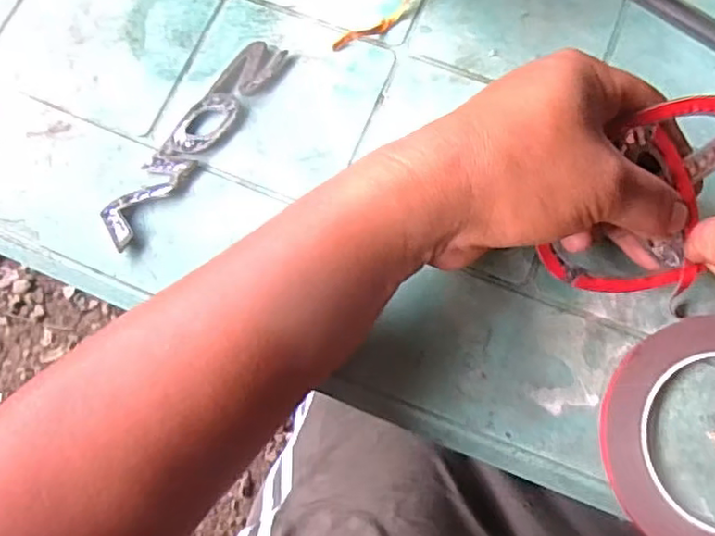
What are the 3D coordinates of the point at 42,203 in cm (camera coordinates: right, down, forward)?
(-16.4, -3.4, 33.8)

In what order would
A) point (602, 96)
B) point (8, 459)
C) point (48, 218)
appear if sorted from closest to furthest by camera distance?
point (8, 459)
point (602, 96)
point (48, 218)

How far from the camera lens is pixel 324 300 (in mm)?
245

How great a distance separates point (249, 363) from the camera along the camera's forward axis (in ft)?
0.797

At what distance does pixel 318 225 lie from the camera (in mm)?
246

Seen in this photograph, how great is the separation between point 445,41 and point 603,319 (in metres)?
0.174

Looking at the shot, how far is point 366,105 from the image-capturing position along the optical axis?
0.349m

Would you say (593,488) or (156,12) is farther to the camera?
(156,12)

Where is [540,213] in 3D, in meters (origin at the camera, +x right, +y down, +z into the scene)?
(0.071, -0.021, 0.249)

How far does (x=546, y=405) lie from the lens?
306 mm

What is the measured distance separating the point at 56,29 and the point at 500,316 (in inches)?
11.58

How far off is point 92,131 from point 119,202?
0.151ft

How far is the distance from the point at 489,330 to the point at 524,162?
100 mm

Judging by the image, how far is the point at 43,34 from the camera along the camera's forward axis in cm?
36.8

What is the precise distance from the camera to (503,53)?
1.162 feet

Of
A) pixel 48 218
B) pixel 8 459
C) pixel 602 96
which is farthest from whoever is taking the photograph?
pixel 48 218

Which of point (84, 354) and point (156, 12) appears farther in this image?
point (156, 12)

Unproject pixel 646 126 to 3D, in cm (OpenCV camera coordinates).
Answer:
(13.1, -6.4, 28.7)

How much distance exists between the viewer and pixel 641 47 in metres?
0.350

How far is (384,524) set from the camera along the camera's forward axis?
46.8 centimetres

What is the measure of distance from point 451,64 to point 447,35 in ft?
0.061

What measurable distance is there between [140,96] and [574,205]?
237 mm

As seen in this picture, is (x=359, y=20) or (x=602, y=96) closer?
(x=602, y=96)
